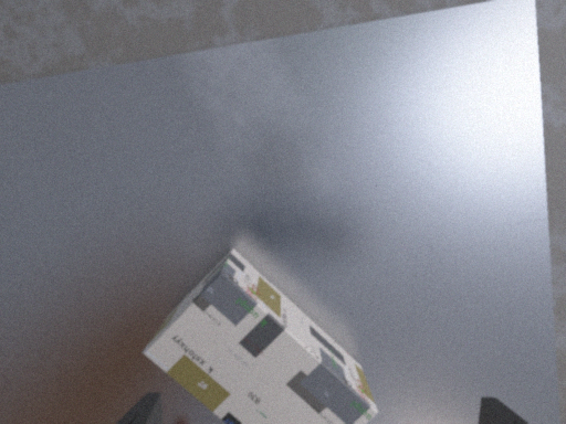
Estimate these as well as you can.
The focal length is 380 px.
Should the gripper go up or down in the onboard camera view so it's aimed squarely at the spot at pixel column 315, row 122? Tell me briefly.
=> Up.
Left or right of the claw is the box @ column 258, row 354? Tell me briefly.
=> Left, that's it.
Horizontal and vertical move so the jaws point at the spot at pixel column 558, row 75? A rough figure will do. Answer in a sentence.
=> That's 5 in right and 4 in up.
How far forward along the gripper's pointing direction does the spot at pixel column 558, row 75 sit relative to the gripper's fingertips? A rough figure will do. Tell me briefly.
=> About 4 in, forward only.
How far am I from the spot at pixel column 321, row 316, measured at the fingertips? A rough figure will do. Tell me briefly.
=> 4 in in a straight line.
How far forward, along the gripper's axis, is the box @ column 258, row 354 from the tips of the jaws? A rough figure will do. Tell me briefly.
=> Close to 2 in.
